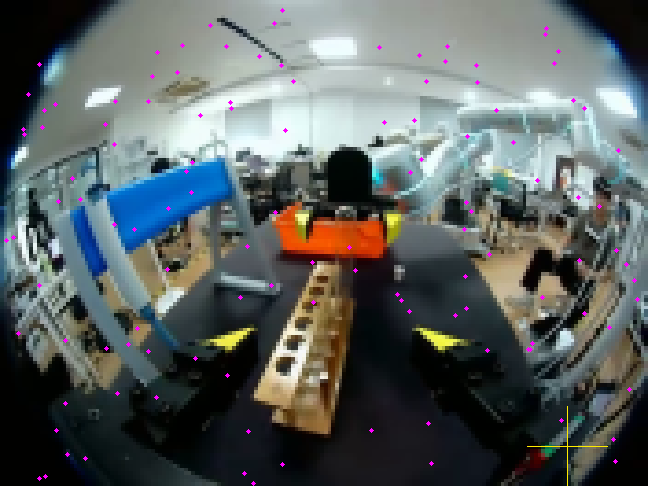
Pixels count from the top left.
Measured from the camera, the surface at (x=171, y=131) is 3.28 metres away.
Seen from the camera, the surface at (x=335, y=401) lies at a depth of 0.21 metres.
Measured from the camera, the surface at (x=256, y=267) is 0.50 metres away.
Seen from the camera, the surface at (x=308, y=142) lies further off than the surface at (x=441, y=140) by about 3.34 metres.
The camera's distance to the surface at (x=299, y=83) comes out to 3.35 metres.
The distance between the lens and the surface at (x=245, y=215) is 0.34 metres.
